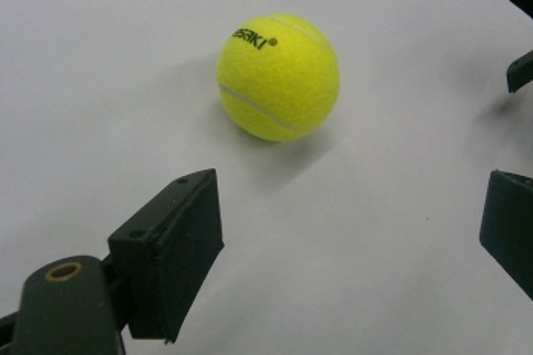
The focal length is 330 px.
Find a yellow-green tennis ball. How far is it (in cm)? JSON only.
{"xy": [277, 72], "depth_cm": 15.1}
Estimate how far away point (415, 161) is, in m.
0.237
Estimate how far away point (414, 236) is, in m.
0.208
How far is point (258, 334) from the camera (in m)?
0.155
